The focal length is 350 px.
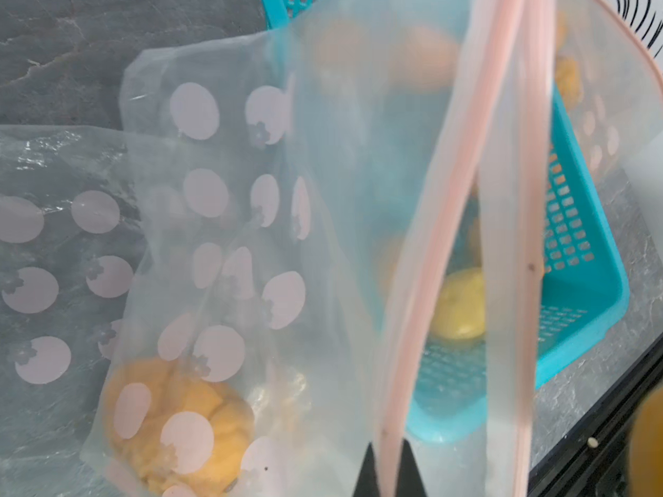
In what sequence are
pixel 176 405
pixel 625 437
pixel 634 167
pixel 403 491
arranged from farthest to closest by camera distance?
pixel 634 167, pixel 625 437, pixel 176 405, pixel 403 491

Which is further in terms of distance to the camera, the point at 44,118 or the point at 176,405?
the point at 44,118

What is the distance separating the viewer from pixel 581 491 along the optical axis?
1.102 ft

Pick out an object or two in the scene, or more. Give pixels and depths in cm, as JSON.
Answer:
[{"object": "wrinkled bagged potato", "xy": [179, 429], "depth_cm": 21.2}]

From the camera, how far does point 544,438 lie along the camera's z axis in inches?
13.33

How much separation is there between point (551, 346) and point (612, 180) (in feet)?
1.366

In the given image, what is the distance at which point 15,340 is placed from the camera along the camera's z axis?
0.228 m

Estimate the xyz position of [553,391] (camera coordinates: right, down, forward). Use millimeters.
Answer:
(250, 151, 357)

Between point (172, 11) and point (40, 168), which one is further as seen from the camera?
point (172, 11)

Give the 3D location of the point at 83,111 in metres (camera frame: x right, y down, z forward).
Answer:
(-0.164, -0.086, 0.272)

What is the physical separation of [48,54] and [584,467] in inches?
23.15

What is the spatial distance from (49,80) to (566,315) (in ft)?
1.391

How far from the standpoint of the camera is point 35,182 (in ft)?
0.823

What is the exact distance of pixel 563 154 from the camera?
1.013ft

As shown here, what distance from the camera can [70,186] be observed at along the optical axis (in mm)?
257

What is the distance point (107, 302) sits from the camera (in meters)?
0.245

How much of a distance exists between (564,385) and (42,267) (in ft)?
1.562

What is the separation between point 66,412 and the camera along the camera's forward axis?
227 mm
